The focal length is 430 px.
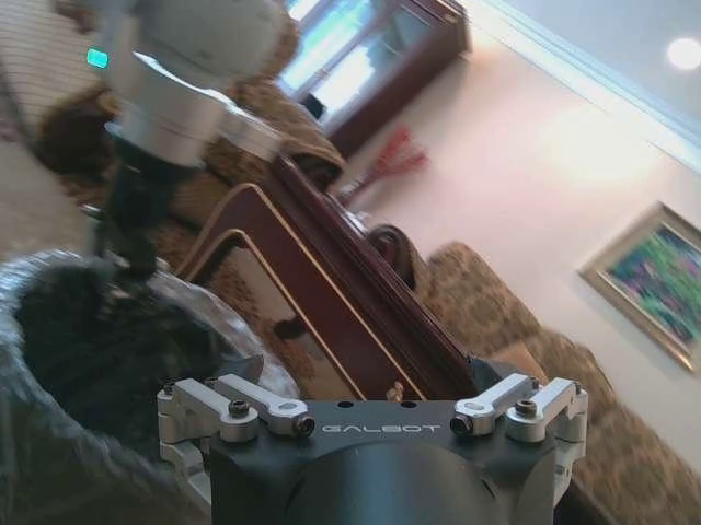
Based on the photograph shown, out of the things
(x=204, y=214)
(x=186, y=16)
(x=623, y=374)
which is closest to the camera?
(x=186, y=16)

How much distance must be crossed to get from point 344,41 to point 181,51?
3556mm

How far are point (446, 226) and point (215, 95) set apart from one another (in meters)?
2.945

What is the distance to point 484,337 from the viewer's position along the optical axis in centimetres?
250.7

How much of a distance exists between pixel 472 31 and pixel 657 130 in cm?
158.8

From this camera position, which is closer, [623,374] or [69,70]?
[69,70]

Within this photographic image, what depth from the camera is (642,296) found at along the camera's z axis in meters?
2.600

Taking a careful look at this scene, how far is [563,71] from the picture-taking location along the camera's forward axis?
3.119m

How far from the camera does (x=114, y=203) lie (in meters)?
0.333

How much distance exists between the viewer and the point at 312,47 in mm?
3553

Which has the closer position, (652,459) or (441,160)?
(652,459)

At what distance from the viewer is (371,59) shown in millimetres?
3288

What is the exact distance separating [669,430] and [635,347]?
47.4 centimetres

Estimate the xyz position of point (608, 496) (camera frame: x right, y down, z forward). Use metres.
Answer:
(1.290, 1.132, 2.081)

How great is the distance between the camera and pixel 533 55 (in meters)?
3.231

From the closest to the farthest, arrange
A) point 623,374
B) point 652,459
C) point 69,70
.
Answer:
1. point 69,70
2. point 652,459
3. point 623,374

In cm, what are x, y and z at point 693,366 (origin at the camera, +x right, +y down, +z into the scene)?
(199.2, 58.0, 242.7)

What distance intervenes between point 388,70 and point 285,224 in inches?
100.66

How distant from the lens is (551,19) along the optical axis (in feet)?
10.167

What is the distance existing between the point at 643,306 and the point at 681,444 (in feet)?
2.558

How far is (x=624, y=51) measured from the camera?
2.777 m

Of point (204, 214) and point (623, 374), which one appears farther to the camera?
point (623, 374)

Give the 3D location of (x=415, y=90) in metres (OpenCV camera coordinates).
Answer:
(0.557, -1.389, 3.378)
